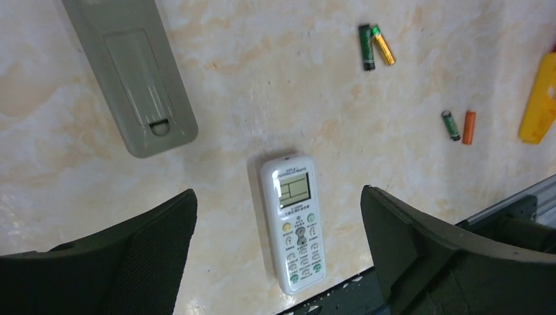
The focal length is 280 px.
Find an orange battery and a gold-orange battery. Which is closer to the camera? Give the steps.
Orange battery: at (469, 115), depth: about 36.3 cm
Gold-orange battery: at (387, 52), depth: about 27.9 cm
Compare the depths: 27.9 < 36.3
Closer: gold-orange battery
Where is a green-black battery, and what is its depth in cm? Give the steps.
Location: (365, 34)
Edge pixels: (364, 24), (370, 70)
Size in the image = sqrt((370 - 364)^2 + (70 - 24)^2) = 46 px
Real size: about 4.3 cm
Distance = focal length * real size / size in the image = 280 * 4.3 / 46 = 26.2 cm
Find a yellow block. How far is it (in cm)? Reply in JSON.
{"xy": [539, 117], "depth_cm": 42.6}
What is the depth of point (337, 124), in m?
0.28
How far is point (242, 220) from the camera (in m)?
0.25
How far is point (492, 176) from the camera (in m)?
0.42
